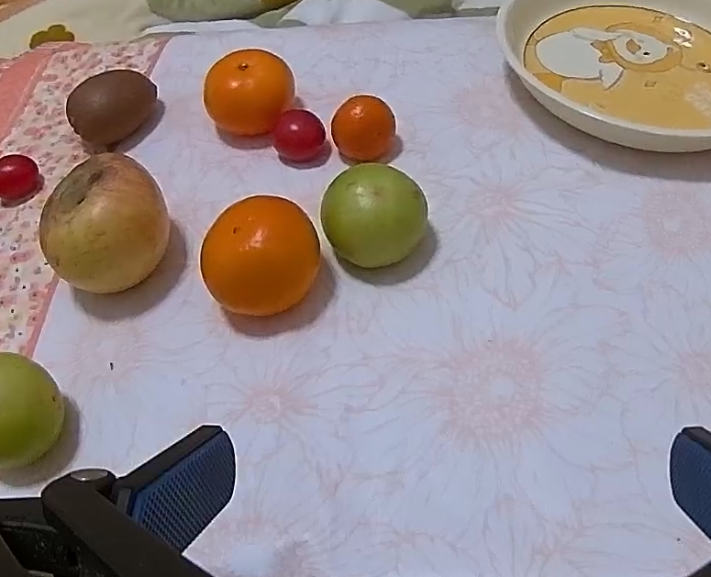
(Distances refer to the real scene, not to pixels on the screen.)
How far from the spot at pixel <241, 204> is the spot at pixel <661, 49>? 12.4 inches
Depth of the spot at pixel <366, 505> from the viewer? 10.9 inches
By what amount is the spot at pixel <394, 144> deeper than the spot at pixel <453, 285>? 2.5 inches
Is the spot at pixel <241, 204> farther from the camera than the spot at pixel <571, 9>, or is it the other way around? The spot at pixel <571, 9>
